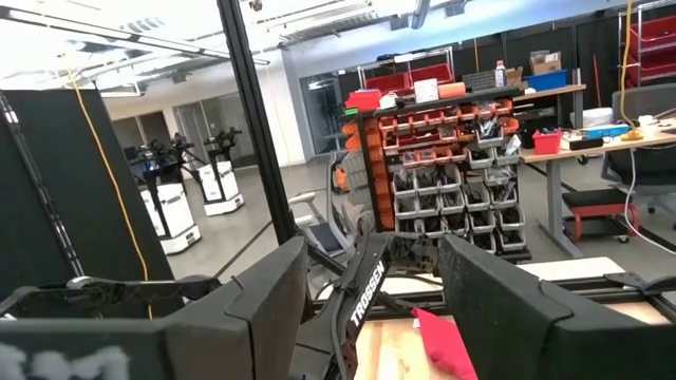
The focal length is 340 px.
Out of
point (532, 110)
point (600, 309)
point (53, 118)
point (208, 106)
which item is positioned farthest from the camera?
point (208, 106)

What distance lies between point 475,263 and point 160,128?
5.813m

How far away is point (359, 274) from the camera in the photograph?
16.67 inches

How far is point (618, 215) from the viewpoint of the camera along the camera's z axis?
2503 mm

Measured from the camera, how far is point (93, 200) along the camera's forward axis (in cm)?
223.4

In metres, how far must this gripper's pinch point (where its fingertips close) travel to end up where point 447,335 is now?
0.674

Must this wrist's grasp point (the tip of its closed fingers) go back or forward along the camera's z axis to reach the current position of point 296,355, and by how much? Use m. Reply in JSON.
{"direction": "forward", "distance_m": 0.226}

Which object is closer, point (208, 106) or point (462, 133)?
point (462, 133)

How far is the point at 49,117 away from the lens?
2068 millimetres

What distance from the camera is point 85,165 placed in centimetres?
222.1

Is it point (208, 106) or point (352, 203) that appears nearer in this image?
point (352, 203)

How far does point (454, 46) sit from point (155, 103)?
4.502 metres

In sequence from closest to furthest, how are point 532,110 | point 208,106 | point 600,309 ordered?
point 600,309, point 532,110, point 208,106

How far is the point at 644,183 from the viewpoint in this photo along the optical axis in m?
2.434

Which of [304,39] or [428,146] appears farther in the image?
[304,39]

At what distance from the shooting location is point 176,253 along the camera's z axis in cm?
398.7

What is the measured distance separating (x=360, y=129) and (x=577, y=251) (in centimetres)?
180.7

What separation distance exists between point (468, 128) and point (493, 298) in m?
2.348

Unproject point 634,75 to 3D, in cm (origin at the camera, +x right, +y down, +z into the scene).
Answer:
(341.4, -135.0, 389.8)

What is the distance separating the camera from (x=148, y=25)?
14.002 feet

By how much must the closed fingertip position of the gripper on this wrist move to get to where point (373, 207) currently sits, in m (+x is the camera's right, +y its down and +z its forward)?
(0.282, 0.111, 2.792)

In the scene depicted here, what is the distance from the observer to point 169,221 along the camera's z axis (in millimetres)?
3796

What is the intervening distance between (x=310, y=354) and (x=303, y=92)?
548.7 cm

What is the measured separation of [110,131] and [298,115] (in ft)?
11.006

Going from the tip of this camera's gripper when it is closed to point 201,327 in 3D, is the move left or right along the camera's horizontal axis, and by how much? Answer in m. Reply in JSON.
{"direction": "left", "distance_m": 0.028}

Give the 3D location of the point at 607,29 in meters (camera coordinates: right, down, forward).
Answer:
(3.448, -2.093, 4.324)

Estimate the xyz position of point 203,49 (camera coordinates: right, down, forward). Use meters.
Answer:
(-1.994, -2.105, 4.978)
